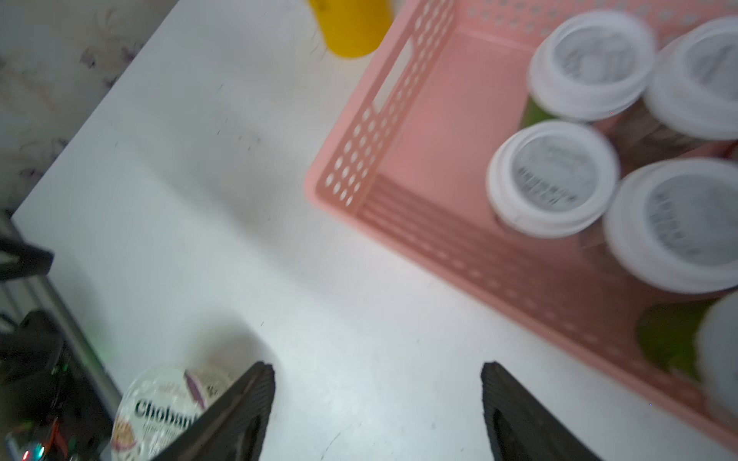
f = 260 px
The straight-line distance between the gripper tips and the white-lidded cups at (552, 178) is 15.7 centimeters.
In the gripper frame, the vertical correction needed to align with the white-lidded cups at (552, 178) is 4.2 centimeters up.
